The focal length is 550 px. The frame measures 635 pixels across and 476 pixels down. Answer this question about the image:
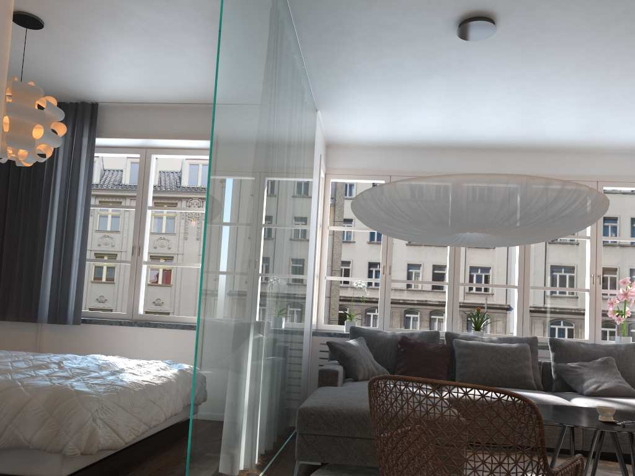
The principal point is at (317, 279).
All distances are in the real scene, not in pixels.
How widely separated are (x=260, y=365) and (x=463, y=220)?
134 centimetres

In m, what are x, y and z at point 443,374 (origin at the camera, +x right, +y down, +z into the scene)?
(1.07, 0.81, 4.65)

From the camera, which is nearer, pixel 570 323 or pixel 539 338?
pixel 539 338

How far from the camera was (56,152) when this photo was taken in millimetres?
4978

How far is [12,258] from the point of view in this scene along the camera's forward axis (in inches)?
195

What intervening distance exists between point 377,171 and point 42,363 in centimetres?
373

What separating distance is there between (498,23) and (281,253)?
6.40 ft

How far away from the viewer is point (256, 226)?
2727 millimetres

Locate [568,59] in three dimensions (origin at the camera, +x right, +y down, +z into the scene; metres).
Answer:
(1.73, -1.51, 3.76)

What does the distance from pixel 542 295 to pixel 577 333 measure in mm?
4559

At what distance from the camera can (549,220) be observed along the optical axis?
285 cm

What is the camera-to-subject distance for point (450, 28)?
3455 millimetres

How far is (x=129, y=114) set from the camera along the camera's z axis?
5.10 meters

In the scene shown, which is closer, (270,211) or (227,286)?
(227,286)

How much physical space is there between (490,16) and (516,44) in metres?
0.40

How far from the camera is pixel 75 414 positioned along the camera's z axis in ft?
7.82

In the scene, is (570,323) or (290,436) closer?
(290,436)

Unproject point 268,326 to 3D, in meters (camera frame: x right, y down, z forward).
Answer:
(-0.28, 0.27, 3.15)

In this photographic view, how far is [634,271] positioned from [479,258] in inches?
567

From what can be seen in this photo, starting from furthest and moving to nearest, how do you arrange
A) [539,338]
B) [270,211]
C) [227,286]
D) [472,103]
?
[539,338]
[472,103]
[270,211]
[227,286]

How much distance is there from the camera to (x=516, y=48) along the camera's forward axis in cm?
365

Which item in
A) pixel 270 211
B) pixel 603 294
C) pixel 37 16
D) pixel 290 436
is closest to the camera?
pixel 270 211

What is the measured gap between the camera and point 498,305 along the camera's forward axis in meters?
56.1
